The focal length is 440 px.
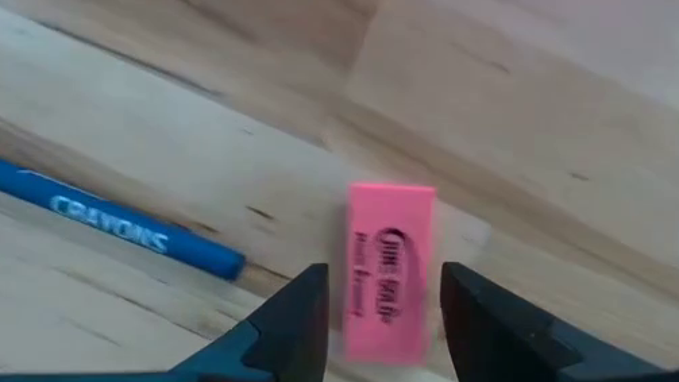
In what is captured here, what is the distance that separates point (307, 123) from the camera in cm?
11.2

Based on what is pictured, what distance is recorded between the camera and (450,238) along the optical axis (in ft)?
0.371

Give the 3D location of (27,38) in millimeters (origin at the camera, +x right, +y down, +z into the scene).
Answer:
(-81, -39, 115)

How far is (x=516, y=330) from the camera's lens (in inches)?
2.73

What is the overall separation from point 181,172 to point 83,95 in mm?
32

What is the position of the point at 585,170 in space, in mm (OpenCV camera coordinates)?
(62, -5, 108)

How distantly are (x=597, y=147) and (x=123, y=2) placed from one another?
0.124m

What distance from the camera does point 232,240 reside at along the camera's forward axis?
0.118 metres

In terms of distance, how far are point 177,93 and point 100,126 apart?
2.3 centimetres

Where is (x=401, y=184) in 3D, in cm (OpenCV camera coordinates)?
(1.6, -0.2, 11.2)

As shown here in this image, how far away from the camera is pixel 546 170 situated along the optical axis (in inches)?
4.30

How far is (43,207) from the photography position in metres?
0.116

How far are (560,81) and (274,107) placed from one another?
0.071 metres

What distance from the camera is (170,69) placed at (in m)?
0.113

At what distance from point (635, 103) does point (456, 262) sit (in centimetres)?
5.9

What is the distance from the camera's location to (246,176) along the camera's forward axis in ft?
0.378

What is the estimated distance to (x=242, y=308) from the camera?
0.120 metres

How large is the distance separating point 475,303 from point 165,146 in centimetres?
8.6
